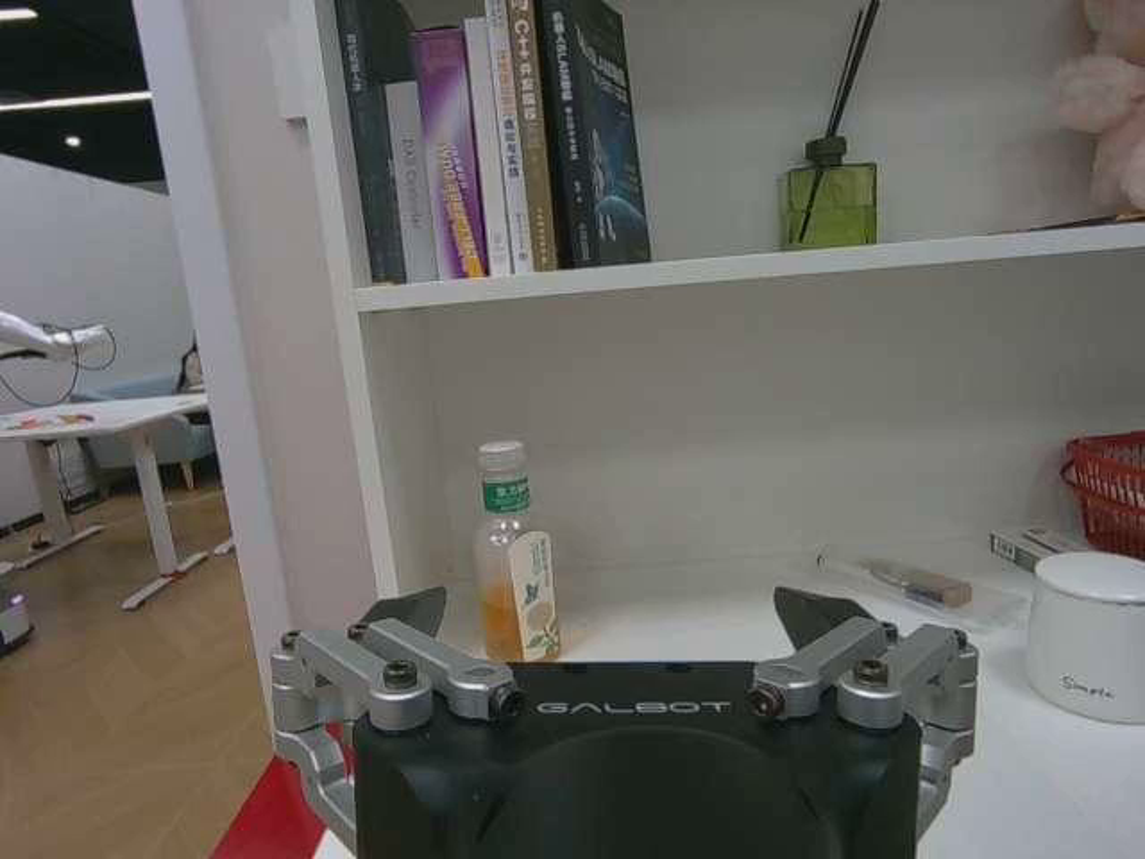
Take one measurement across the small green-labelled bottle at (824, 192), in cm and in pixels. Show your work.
True size ≈ 9.5 cm
Edge pixels: (780, 194), (875, 191)
Apparent size = √((875 - 780)² + (194 - 191)²) = 95 px
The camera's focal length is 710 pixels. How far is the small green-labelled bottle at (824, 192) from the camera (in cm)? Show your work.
Depth = focal length × true size / apparent size = 710 × 9.5 / 95 = 71.0 cm
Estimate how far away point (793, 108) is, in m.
0.746
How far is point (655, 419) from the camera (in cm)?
81.4
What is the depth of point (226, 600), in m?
2.856
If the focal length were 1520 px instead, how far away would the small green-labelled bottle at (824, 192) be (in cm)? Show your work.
Depth = focal length × true size / apparent size = 1520 × 9.5 / 95 = 152.0 cm
